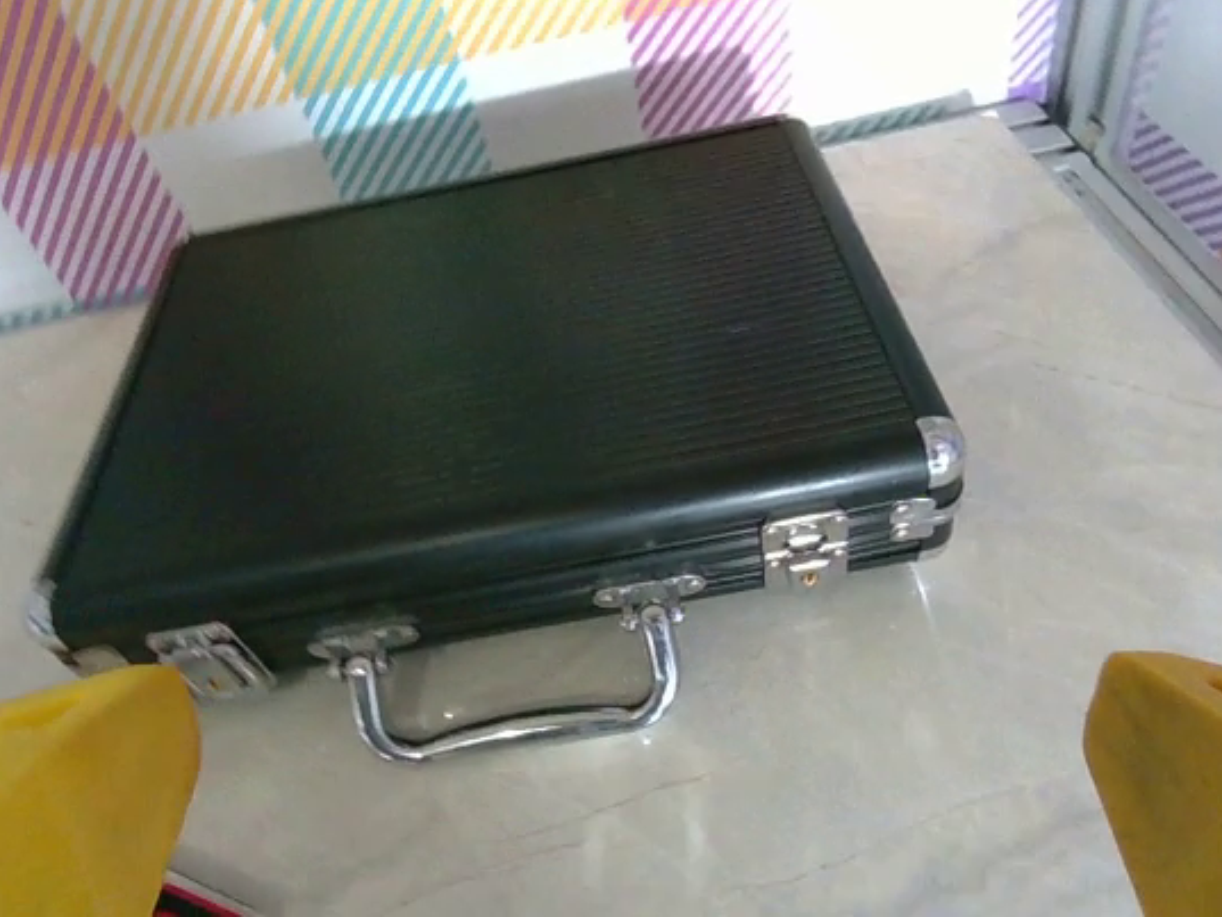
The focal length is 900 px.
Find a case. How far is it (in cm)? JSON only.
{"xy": [524, 372], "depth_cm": 31.0}
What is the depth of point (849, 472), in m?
0.265
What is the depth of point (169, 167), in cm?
48.0
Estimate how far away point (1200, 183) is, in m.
0.460
